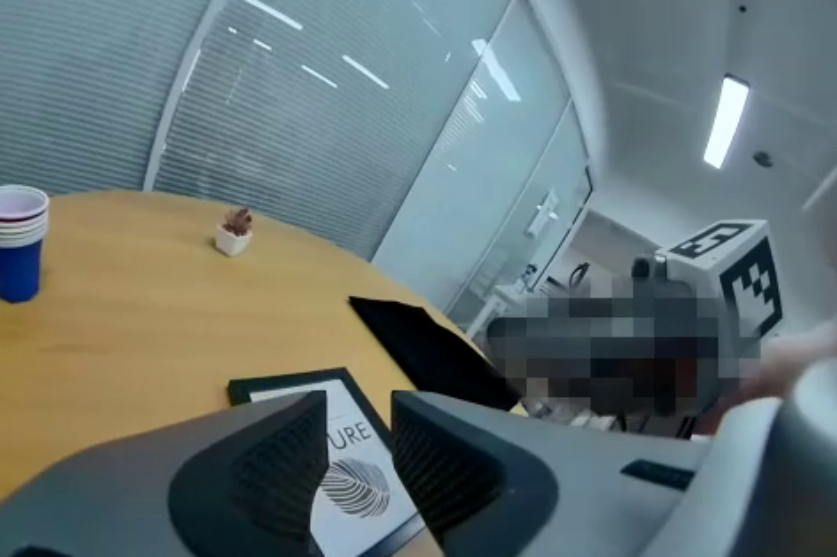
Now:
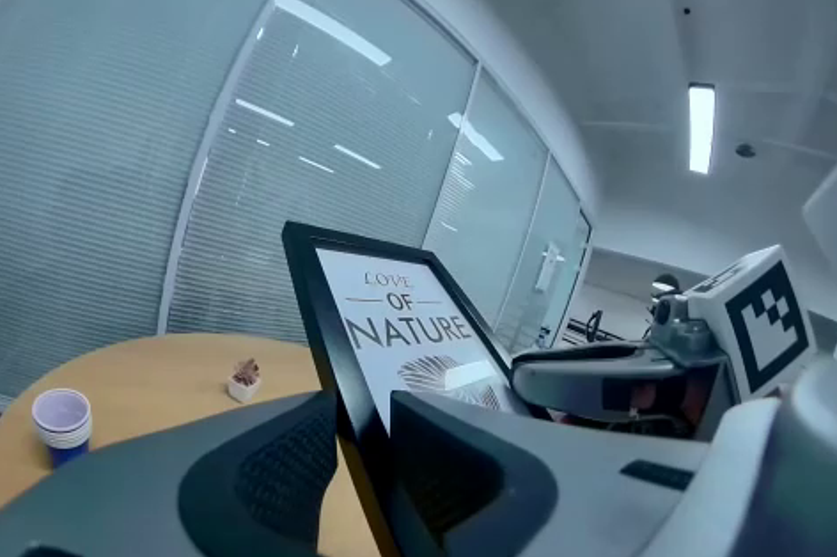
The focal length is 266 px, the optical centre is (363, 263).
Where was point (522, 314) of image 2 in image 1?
[507, 259]
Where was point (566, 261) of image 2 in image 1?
[559, 218]
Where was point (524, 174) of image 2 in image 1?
[537, 118]
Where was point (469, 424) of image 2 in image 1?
on the gripper
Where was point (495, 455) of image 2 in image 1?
on the gripper
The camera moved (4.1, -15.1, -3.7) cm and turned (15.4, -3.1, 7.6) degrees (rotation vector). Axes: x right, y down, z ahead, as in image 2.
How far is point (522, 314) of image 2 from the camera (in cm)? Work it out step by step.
Match in image 1: (507, 259)
Lens distortion: too large to triangulate
Depth by eye ≈ 234.4 cm
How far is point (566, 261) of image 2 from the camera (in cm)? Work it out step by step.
Match in image 1: (559, 218)
Lens distortion: too large to triangulate
Depth by eye ≈ 274.9 cm
